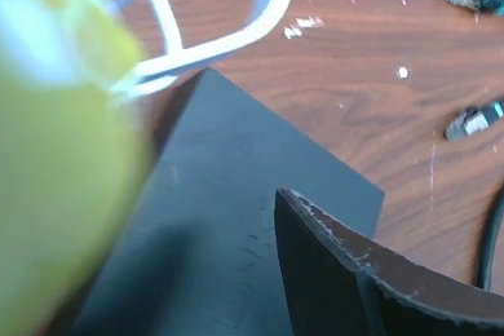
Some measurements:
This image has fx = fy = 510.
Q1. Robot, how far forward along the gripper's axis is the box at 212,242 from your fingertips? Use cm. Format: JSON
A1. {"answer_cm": 0.5}

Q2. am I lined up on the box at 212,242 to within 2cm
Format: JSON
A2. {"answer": false}

